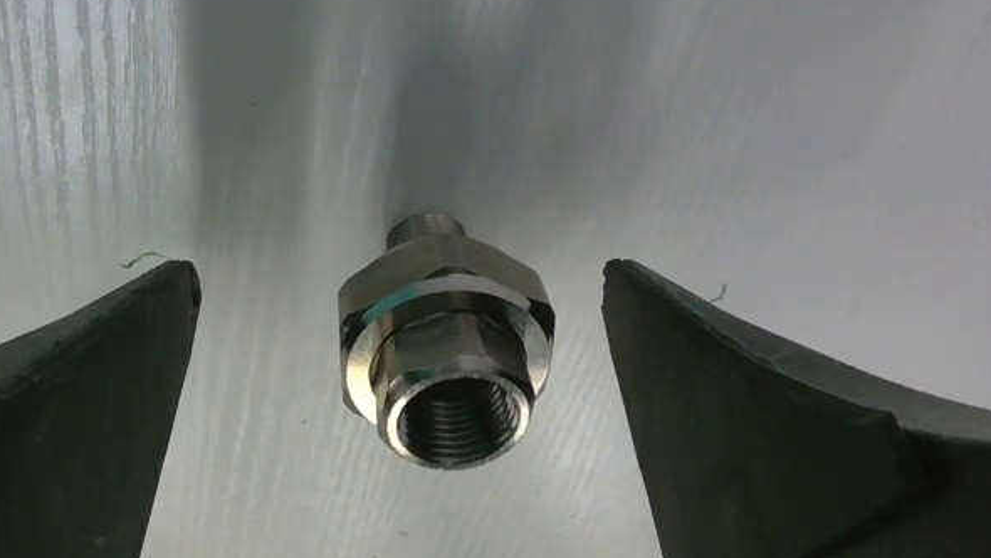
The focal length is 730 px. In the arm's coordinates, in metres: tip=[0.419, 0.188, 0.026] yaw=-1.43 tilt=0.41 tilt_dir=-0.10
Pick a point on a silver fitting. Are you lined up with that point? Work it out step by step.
Silver fitting: at (445, 308)
Going straight down, the gripper lands at: (396, 274)
Error right in the image ≈ 0.007 m
Error up in the image ≈ 0.008 m (measured parallel to the ground, though from here the point appears below the landing spot)
Image right, in the arm's axes = (cos(yaw), sin(yaw)) = (cos(-1.43), sin(-1.43)) = (0.140, -0.990)
Image up, in the arm's axes = (-sin(yaw), cos(yaw)) = (0.990, 0.140)
Move = error right · image right + error up · image up = 0.007 · (0.140, -0.990) + 0.008 · (0.990, 0.140) = (0.009, -0.006) m
New position = tip + move = (0.419, 0.188) + (0.009, -0.006) = (0.428, 0.182) m
Distance to move = √(0.009² + (-0.006)²) = 0.011 m
Lined up (within 0.02 m)? 0.011 < 0.02, so yes
